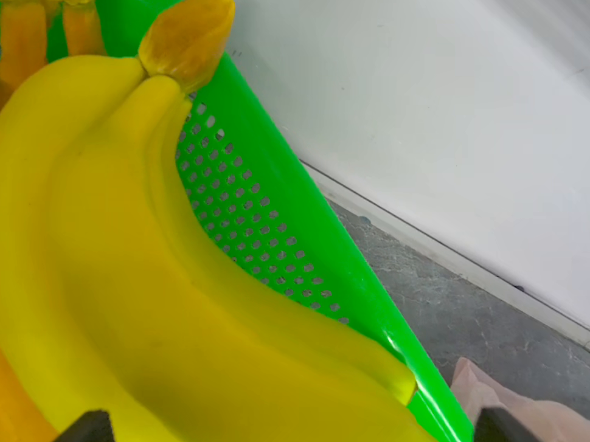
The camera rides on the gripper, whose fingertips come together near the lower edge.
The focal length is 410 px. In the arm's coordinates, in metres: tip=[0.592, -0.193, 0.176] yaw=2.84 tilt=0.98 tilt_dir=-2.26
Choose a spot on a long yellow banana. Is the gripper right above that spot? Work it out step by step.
Long yellow banana: pixel (18, 269)
Going straight down, the gripper lands at: (248, 427)
Error right in the image ≈ -0.062 m
Error up in the image ≈ 0.039 m
Image right, in the arm's axes = (cos(yaw), sin(yaw)) = (cos(2.84), sin(2.84)) = (-0.955, 0.297)
Image up, in the arm's axes = (-sin(yaw), cos(yaw)) = (-0.297, -0.955)
Move = error right · image right + error up · image up = -0.062 · (-0.955, 0.297) + 0.039 · (-0.297, -0.955) = (0.048, -0.056) m
New position = tip + move = (0.592, -0.193) + (0.048, -0.056) = (0.640, -0.249) m
Length of the move = √(0.048² + (-0.056)²) = 0.074 m
Lined up (within 0.02 m)? 0.074 ≥ 0.02, so no
